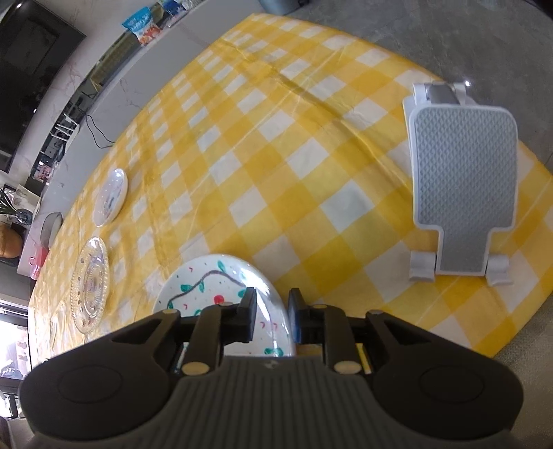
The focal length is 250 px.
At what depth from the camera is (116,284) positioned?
0.285m

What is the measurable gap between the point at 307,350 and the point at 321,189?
0.371 feet

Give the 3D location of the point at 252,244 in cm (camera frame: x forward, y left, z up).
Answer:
(20.2, 1.5, -0.9)

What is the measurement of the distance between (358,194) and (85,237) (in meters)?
0.456

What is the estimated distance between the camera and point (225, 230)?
0.220 meters

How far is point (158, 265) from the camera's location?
0.251 meters

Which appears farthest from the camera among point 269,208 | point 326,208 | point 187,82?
point 187,82

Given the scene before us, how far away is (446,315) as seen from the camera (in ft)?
0.397

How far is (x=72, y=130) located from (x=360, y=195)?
198.7 cm

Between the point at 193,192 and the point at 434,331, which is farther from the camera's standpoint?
the point at 193,192

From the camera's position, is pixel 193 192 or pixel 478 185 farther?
pixel 193 192

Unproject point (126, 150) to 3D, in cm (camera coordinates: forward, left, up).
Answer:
(39.2, 25.7, 14.6)

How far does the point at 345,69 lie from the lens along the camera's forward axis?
0.695ft

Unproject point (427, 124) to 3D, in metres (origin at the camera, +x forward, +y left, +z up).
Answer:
(0.103, -0.077, 0.054)

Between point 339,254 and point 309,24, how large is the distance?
32.0cm

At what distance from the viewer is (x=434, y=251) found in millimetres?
136

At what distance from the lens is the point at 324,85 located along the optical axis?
0.219 meters

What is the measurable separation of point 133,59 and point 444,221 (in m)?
1.780

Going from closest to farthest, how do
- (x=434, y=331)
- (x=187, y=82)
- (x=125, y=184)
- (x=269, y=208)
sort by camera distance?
(x=434, y=331)
(x=269, y=208)
(x=125, y=184)
(x=187, y=82)

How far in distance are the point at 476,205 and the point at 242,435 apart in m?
0.139

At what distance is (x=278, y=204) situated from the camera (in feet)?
0.661

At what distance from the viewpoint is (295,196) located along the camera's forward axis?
0.196m

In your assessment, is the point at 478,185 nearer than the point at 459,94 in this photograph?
Yes
